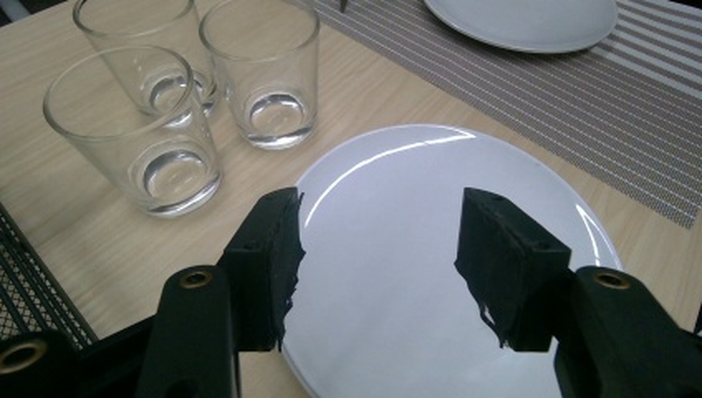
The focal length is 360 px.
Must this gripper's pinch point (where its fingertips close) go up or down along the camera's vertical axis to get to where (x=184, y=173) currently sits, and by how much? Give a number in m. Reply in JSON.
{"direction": "up", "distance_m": 0.021}

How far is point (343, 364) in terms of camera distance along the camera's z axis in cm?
18.3

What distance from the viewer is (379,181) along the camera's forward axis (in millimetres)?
251

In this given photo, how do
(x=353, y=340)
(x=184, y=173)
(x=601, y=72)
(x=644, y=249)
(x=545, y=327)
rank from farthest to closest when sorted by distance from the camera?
(x=601, y=72) → (x=644, y=249) → (x=184, y=173) → (x=353, y=340) → (x=545, y=327)

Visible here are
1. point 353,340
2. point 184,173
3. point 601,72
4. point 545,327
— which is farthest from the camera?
point 601,72

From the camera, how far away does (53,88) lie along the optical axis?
0.19 metres

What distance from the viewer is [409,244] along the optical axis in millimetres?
231

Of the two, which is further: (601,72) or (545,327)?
(601,72)

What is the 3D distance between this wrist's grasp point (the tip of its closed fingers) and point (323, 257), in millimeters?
113

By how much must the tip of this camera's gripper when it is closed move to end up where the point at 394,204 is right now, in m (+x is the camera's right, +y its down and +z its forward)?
(0.021, -0.002, 0.132)

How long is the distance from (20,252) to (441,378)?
0.776 feet

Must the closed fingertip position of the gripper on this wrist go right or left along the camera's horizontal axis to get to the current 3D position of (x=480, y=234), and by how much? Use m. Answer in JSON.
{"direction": "right", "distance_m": 0.023}

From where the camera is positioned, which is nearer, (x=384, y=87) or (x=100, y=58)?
(x=100, y=58)

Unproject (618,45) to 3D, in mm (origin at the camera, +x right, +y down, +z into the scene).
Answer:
(274, -155, 361)

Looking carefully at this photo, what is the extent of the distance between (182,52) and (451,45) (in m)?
0.25

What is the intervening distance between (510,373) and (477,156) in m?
0.14

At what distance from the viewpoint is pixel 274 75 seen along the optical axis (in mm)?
216

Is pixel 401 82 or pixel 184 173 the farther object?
pixel 401 82

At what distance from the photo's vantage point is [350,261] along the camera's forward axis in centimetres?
22.1

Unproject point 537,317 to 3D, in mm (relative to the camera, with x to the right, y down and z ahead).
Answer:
(40, 25, 75)

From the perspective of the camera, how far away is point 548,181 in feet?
0.79

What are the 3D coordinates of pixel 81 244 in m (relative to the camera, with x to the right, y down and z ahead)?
(-0.172, 0.030, 0.230)

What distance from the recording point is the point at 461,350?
0.640ft

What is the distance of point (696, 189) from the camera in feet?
0.87

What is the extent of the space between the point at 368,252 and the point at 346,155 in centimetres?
7.0

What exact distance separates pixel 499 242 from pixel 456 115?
0.24m

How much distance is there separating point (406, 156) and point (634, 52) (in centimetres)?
28.9
